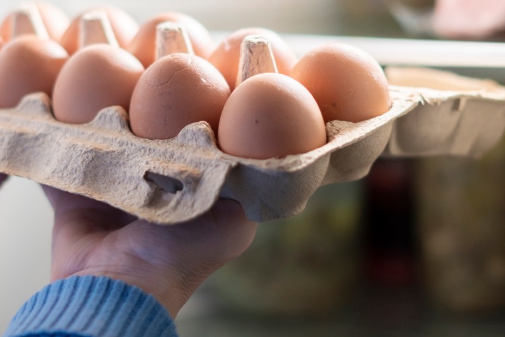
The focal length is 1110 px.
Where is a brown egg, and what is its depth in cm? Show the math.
Position in the image: (271, 119)
Edge pixels: (219, 123), (321, 115)
Size in pixels = √((321 − 219)² + (123 − 115)²) = 102 px
Physical size ≈ 4.4 cm
Depth = focal length × physical size ÷ size in pixels = 1110 × 4.4 ÷ 102 = 47.9 cm
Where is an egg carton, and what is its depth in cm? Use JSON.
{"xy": [198, 151], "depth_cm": 48.6}
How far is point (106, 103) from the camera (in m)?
0.541
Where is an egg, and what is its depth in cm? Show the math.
Position in the image: (176, 91)
Edge pixels: (146, 138), (199, 57)
Size in pixels = √((199 − 146)² + (138 − 57)²) = 97 px
Physical size ≈ 4.4 cm
Depth = focal length × physical size ÷ size in pixels = 1110 × 4.4 ÷ 97 = 50.4 cm
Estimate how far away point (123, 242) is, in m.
0.542
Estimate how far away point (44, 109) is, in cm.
56.8
